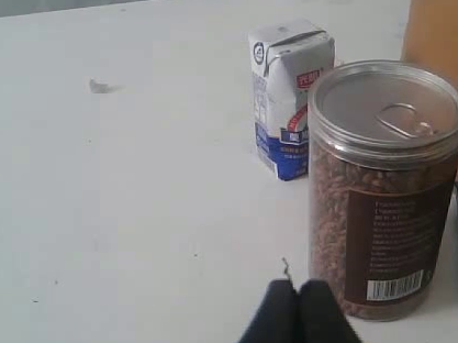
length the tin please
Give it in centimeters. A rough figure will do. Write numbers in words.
Fourteen centimetres.
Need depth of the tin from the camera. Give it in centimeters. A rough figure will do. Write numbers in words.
Twenty-four centimetres.
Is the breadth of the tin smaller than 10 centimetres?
Yes.
